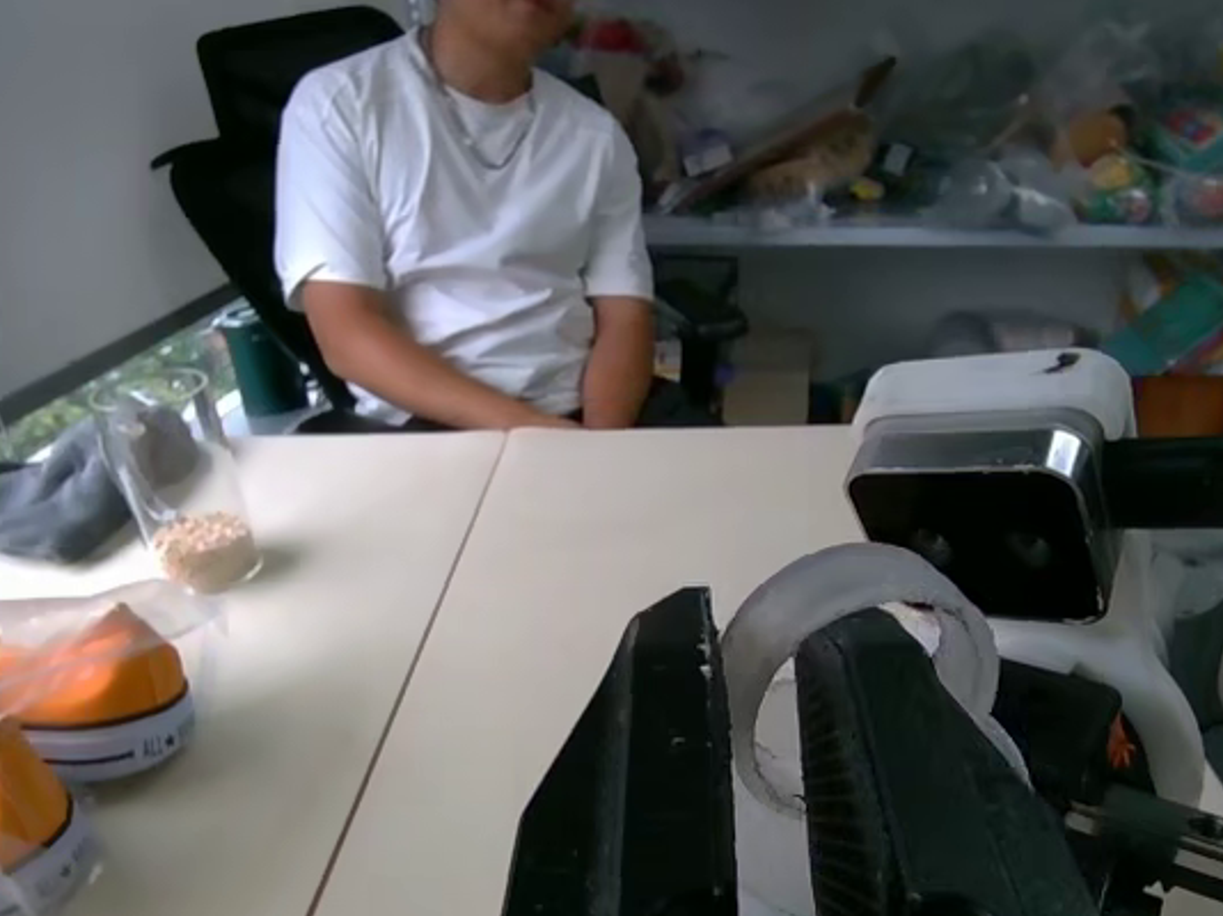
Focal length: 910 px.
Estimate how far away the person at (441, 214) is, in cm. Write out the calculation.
Physical size ≈ 38.8 cm
Edges: (275, 214), (642, 214)
Size in the image = 642 − 275 = 367 px
Depth = focal length × physical size / size in the image = 910 × 38.8 / 367 = 96.2 cm
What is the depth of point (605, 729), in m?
0.075
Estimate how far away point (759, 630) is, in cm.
9.2
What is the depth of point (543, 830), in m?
0.067
